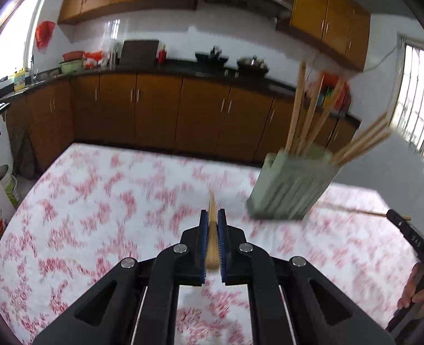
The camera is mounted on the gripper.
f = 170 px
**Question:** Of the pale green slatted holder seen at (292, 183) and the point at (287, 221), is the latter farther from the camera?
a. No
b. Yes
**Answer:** b

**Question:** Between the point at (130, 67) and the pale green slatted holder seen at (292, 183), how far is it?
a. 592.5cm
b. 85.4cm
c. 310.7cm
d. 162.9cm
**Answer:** d

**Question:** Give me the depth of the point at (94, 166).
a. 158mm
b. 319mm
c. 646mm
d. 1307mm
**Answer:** b

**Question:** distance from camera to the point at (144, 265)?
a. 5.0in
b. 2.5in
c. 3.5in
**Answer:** b

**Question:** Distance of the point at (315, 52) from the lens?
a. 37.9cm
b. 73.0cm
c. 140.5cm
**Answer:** c

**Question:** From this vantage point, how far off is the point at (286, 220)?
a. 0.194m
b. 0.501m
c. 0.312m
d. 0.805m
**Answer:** c

